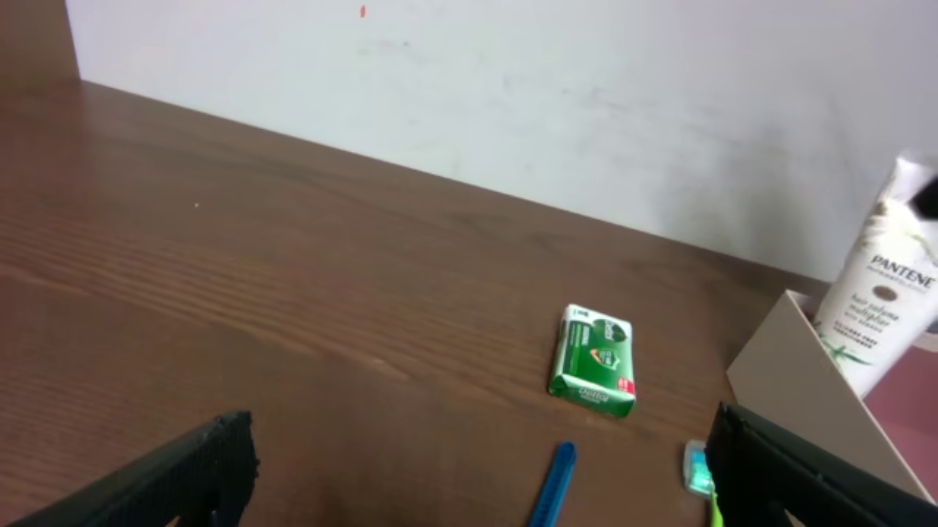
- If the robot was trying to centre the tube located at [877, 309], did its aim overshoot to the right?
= no
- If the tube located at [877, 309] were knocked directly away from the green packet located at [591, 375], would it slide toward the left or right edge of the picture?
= right
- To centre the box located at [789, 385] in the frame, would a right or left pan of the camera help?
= right
